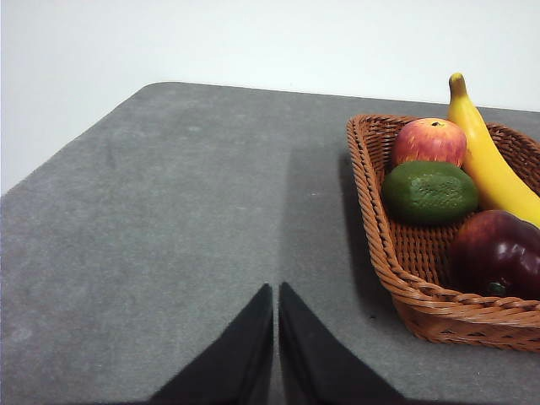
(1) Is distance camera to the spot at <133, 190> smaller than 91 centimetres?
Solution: yes
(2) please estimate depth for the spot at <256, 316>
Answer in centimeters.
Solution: 9.9 centimetres
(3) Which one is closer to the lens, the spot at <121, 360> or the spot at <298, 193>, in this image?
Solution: the spot at <121, 360>
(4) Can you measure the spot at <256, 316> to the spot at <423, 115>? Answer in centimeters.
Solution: 62.9 centimetres
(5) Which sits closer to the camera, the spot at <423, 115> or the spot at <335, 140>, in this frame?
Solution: the spot at <335, 140>
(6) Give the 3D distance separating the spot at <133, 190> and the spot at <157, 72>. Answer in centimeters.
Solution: 38.7 centimetres
